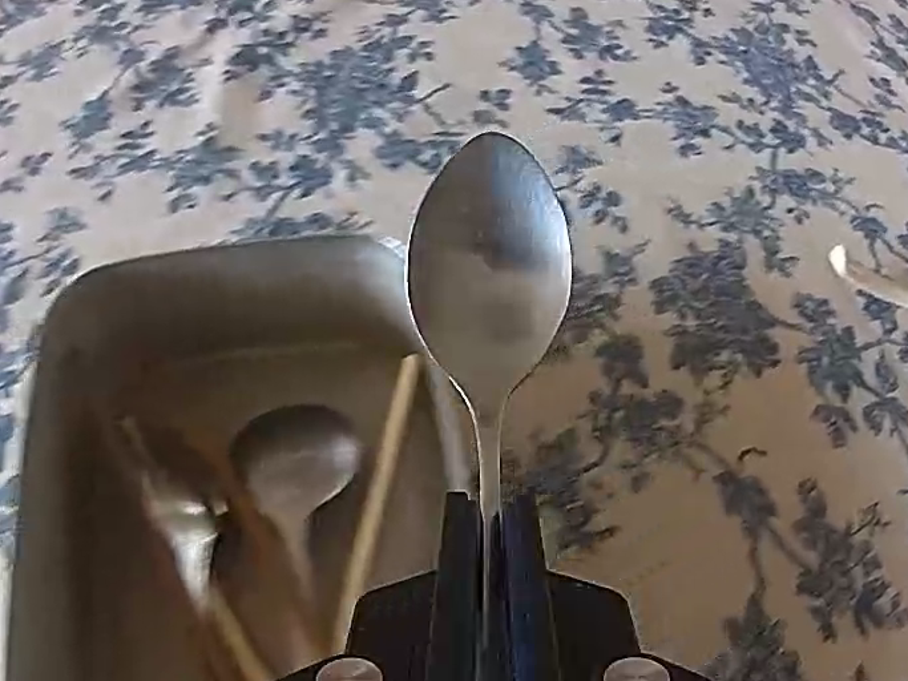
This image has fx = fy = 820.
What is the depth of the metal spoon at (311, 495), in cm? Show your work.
Real span ≈ 3.3 cm
Opposite edges: (269, 519), (358, 470)
Span in the image = √((358 - 269)² + (519 - 470)²) = 102 px
Depth = focal length × real span / span in the image = 820 × 3.3 / 102 = 26.5 cm
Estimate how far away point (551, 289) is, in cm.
15.2
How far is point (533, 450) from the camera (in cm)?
26.9
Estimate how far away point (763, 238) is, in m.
0.338
